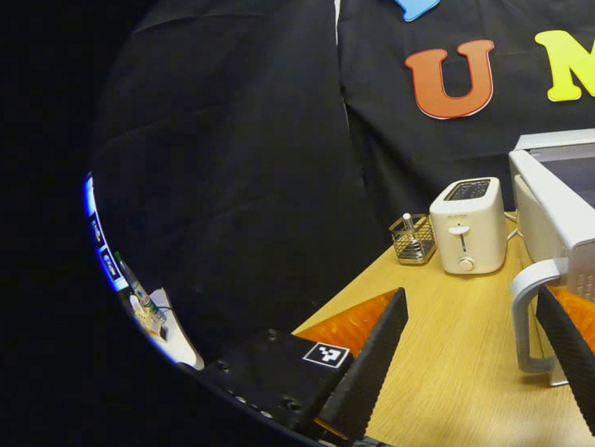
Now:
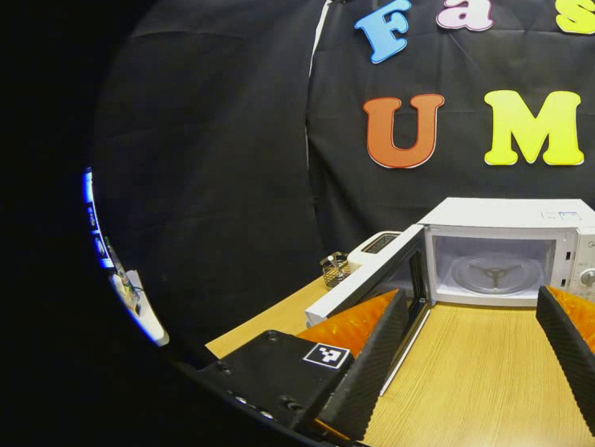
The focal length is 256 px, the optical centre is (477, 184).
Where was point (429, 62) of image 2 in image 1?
[469, 12]
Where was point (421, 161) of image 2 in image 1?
[481, 106]
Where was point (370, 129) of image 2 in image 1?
[417, 84]
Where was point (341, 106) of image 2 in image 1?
[379, 67]
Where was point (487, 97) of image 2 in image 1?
[538, 38]
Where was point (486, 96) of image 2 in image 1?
[536, 36]
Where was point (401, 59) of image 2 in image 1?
[437, 14]
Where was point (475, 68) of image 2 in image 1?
[518, 13]
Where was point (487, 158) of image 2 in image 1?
[551, 95]
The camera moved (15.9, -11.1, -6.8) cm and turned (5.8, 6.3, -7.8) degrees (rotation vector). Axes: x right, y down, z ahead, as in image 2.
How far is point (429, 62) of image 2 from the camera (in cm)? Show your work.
Same point in image 1: (469, 12)
Lens distortion: too large to triangulate
Depth by eye ≈ 88.0 cm
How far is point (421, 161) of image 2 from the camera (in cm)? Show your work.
Same point in image 1: (481, 106)
Lens distortion: too large to triangulate
Depth by eye ≈ 91.3 cm
